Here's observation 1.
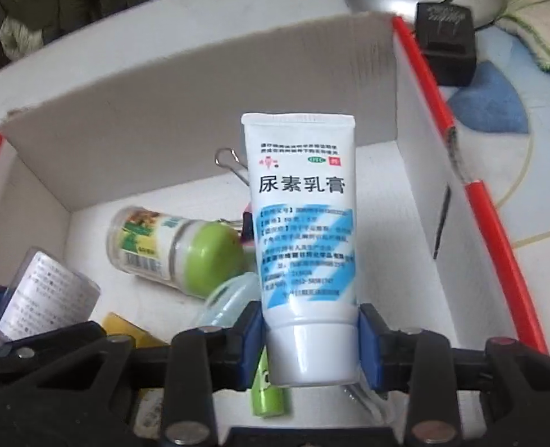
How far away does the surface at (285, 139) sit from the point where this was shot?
Roughly 15.0 centimetres
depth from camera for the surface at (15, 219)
Roughly 25.4 centimetres
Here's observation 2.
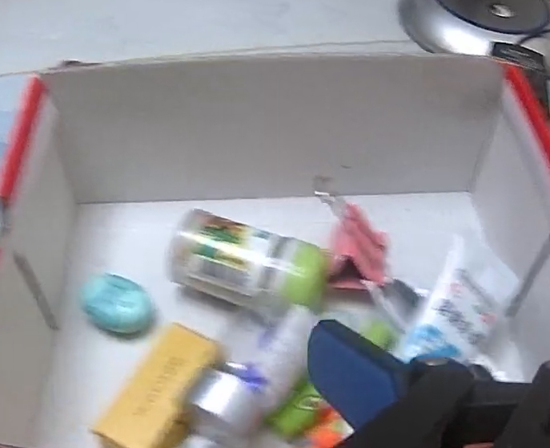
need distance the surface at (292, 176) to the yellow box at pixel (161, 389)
Roughly 16.5 centimetres
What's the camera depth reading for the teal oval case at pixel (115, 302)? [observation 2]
Roughly 31.6 centimetres
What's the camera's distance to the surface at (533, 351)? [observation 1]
Roughly 7.7 centimetres
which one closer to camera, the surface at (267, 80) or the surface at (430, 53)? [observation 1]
The surface at (267, 80)
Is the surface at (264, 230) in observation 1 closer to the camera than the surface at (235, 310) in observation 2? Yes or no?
Yes
